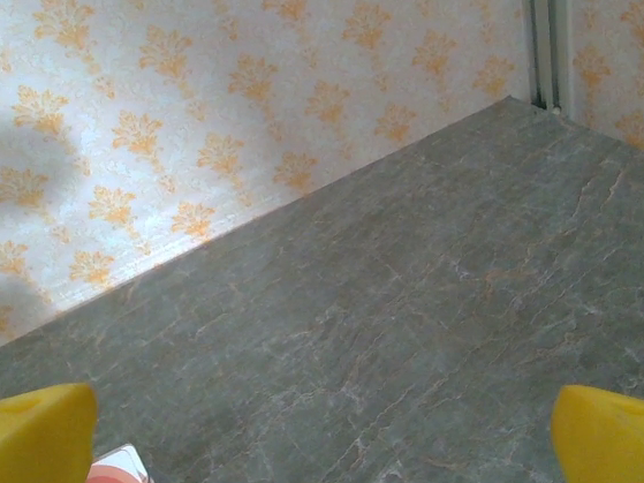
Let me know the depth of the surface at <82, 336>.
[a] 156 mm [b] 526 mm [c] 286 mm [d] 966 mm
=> b
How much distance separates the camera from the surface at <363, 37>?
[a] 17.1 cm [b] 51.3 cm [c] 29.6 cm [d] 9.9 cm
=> b
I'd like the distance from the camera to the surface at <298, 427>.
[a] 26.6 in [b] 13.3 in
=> b
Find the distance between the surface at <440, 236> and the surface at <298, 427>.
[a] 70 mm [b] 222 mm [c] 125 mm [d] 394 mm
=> b
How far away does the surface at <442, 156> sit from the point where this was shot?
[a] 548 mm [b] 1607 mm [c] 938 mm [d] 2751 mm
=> a
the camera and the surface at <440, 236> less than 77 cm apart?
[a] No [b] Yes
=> b
